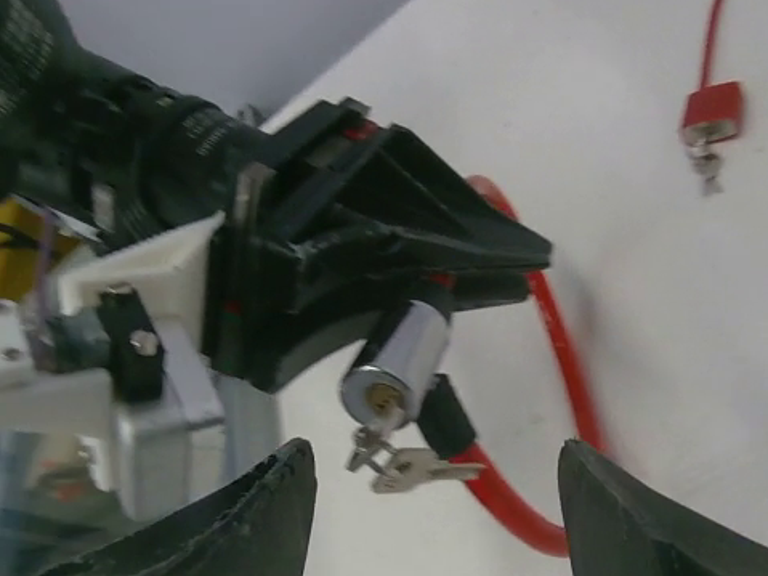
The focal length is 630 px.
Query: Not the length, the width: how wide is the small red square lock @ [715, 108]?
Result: Roughly 3.4 centimetres
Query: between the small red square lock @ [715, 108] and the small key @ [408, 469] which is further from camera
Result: The small red square lock
